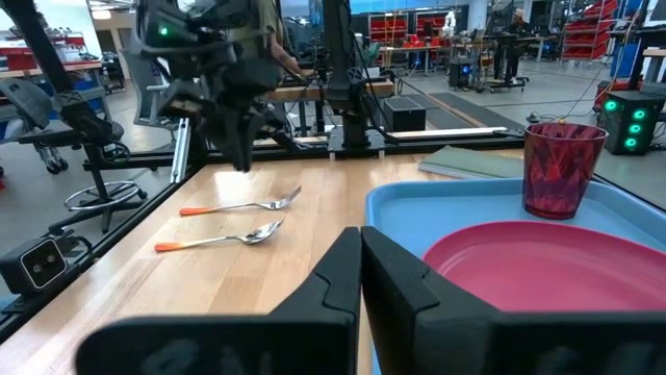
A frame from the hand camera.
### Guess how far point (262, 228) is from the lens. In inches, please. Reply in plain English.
It's 17.9 inches away.

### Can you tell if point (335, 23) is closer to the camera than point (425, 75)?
yes

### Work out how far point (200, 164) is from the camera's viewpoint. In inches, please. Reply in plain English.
It's about 29.6 inches away.

